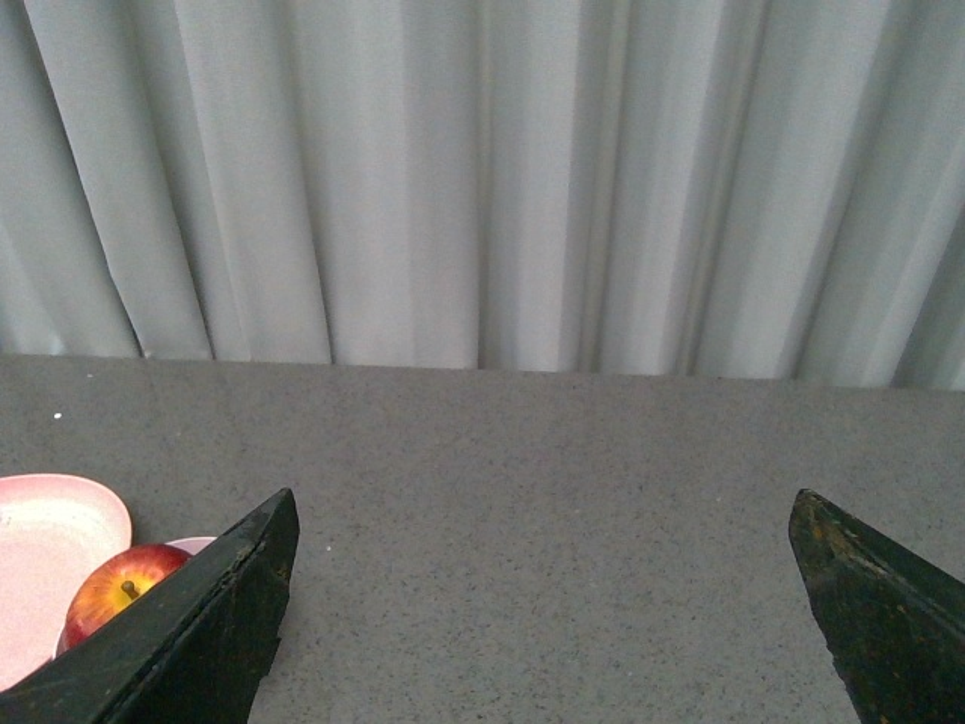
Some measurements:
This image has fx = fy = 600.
### Tell me whether the apple at 112,592 is left or right of the end effector.
Left

